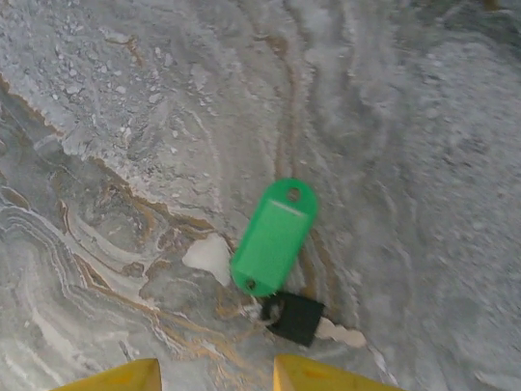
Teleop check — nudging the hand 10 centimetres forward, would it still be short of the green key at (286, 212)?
no

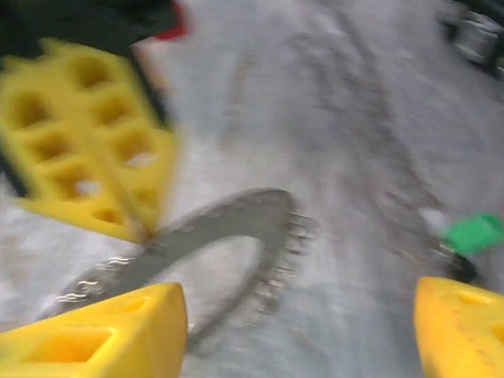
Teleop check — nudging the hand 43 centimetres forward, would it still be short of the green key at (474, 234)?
no

